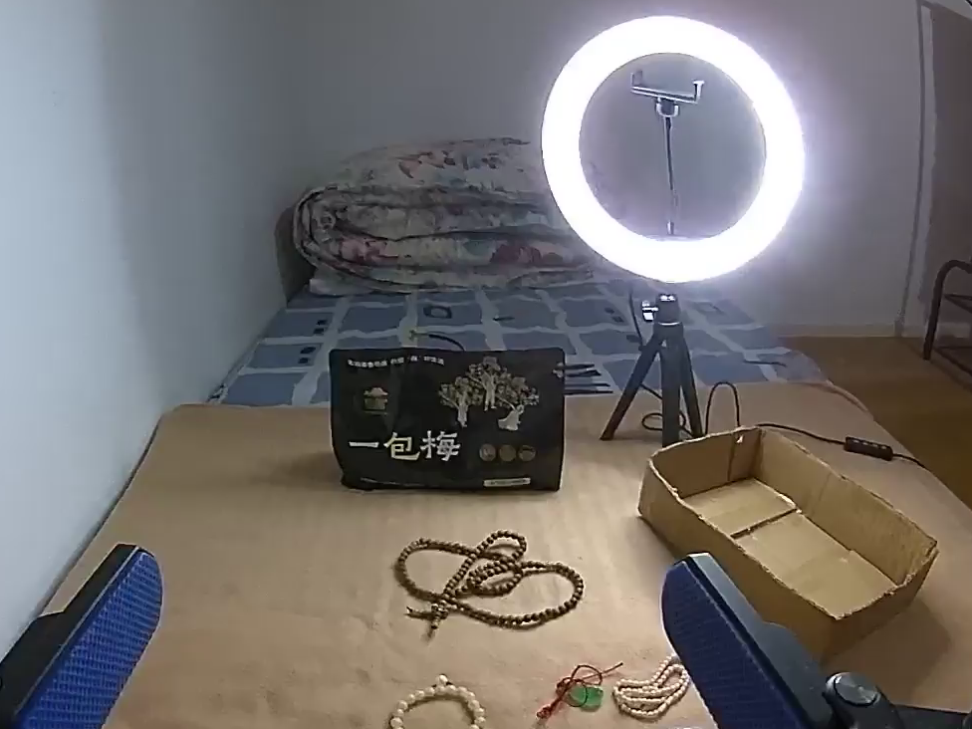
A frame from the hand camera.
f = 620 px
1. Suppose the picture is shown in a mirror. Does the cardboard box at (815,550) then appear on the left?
yes
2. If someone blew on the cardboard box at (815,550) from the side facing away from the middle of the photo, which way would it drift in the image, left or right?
left
